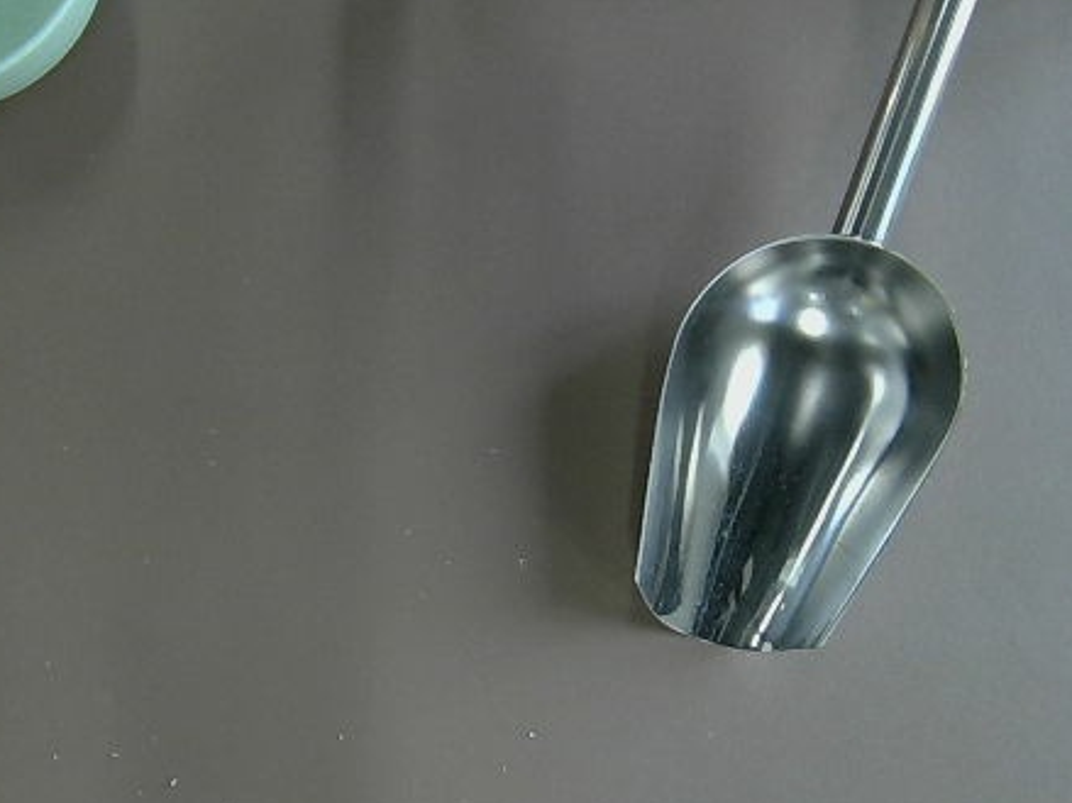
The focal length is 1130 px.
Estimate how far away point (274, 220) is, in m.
0.43
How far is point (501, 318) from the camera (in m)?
0.42
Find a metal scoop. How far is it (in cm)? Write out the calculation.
Position in the image: (811, 389)
Opposite edges: (748, 253), (960, 379)
Size in the image = sqrt((960 - 748)^2 + (379 - 253)^2) = 247 px
Physical size: about 8.2 cm
Depth = focal length * physical size / size in the image = 1130 * 8.2 / 247 = 37.5 cm
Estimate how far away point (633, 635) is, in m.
0.42
